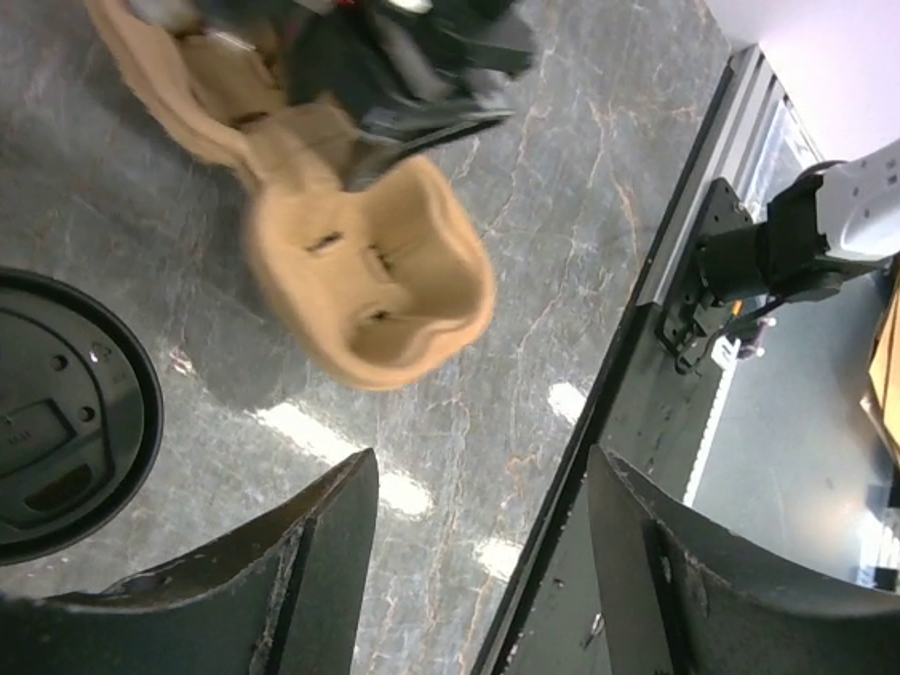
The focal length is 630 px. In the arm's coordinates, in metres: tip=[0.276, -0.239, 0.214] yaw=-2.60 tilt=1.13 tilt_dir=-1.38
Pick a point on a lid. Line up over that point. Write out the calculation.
Lid: pixel (64, 395)
Going straight down, the gripper lands at: (241, 468)
Error right in the picture ≈ -0.081 m
Error up in the picture ≈ 0.021 m
Picture right, in the arm's axes = (cos(yaw), sin(yaw)) = (cos(-2.60), sin(-2.60)) = (-0.857, -0.516)
Picture up, in the arm's axes = (-sin(yaw), cos(yaw)) = (0.516, -0.857)
Move = error right · picture right + error up · picture up = -0.081 · (-0.857, -0.516) + 0.021 · (0.516, -0.857) = (0.080, 0.024) m
New position = tip + move = (0.276, -0.239) + (0.080, 0.024) = (0.356, -0.215) m
Distance to move = √(0.080² + 0.024²) = 0.084 m
Already lined up (within 0.02 m)? 0.084 ≥ 0.02, so no
